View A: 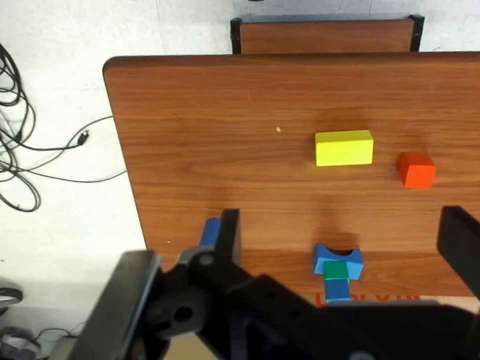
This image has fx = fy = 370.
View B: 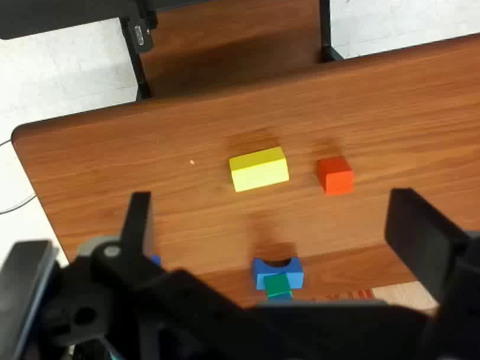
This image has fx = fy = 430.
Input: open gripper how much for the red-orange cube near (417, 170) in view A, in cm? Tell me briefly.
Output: Maybe 4.3cm.
